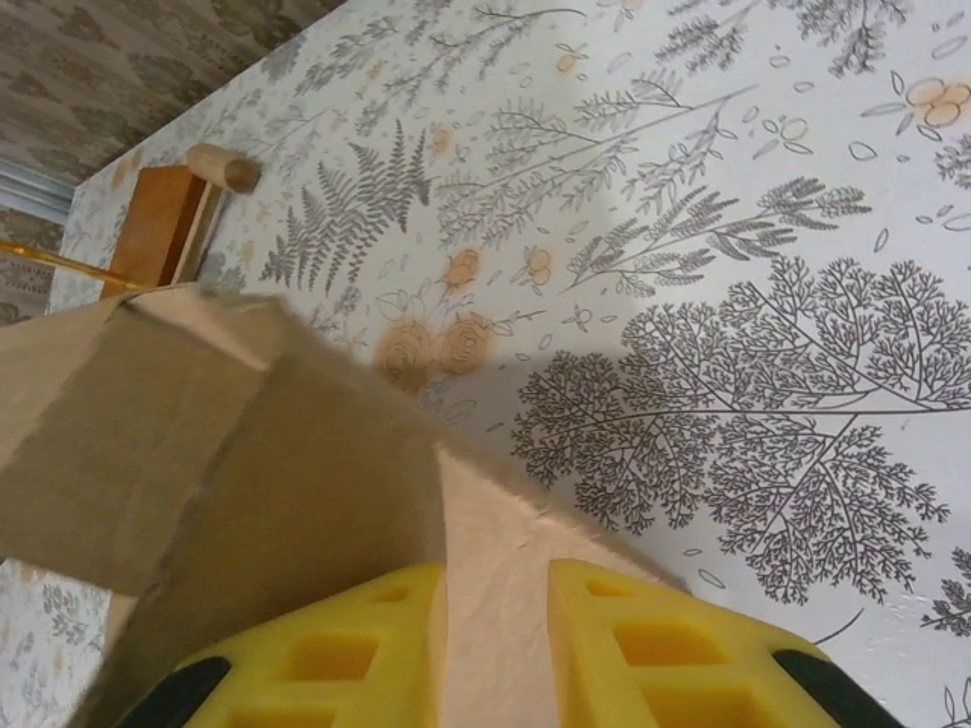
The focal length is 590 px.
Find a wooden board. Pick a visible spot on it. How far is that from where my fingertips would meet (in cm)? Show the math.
Where the fingertips would meet: pixel (497, 589), depth ≈ 9.3 cm
Wooden board: pixel (167, 196), depth ≈ 49.1 cm
Ahead = object depth - fingertip depth = 49.1 - 9.3 = 39.8 cm
Right of the fingertips ≈ -27.1 cm
Down from the fingertips ≈ -17.5 cm
Distance = √(ahead² + right² + down²) = √(39.8² + (-27.1)² + (-17.5)²) = 51.2 cm
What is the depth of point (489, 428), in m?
0.257
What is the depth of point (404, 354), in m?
0.301
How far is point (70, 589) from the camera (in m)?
0.486
